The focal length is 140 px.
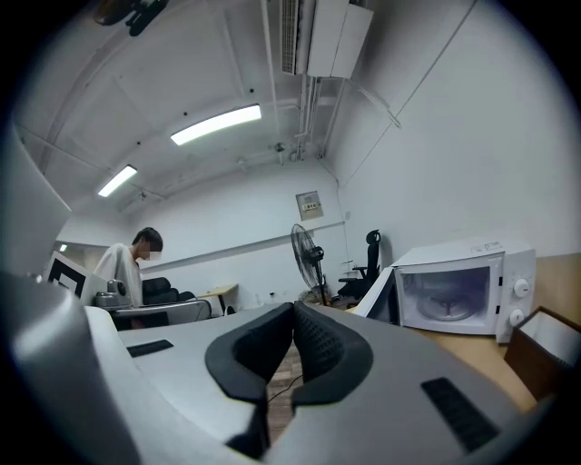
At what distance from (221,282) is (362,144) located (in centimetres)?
372.0

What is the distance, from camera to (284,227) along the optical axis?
2.829 meters

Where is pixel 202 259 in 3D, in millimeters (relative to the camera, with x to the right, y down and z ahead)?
(-2042, 582, 2797)

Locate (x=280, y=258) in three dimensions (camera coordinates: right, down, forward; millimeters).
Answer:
(-255, 514, 2835)

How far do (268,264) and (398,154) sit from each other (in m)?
2.798

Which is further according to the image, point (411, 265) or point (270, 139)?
point (270, 139)

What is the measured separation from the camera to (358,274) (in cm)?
253.9

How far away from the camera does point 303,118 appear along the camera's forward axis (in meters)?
1.931

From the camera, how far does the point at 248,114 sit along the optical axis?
141.2 cm

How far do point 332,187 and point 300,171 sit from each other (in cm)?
80.2

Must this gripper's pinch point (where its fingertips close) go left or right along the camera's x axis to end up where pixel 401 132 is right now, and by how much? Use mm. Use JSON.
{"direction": "right", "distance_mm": 1130}

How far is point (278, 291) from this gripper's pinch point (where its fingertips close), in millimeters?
2936

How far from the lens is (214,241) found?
280.0 centimetres

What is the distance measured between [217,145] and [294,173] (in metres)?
1.706

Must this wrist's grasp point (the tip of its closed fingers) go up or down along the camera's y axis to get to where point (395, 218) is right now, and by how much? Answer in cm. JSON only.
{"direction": "up", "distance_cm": 24.5}

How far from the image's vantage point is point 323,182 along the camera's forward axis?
114.77 inches

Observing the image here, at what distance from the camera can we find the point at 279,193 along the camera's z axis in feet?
9.490

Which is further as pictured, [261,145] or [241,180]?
[241,180]

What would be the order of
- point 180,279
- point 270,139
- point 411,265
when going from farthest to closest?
point 180,279 > point 270,139 > point 411,265

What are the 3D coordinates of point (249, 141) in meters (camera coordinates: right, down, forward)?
(-0.840, -1.808, 2.325)

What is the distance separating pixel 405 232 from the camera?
1358 mm

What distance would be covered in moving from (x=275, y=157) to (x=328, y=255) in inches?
95.78

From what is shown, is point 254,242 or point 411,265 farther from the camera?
point 254,242

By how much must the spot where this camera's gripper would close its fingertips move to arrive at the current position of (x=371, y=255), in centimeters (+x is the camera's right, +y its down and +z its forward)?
(102.0, 22.6, 149.7)

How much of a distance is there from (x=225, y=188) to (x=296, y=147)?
5.954 ft

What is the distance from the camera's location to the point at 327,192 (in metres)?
2.894

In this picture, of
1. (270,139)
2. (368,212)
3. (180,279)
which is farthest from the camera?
(180,279)
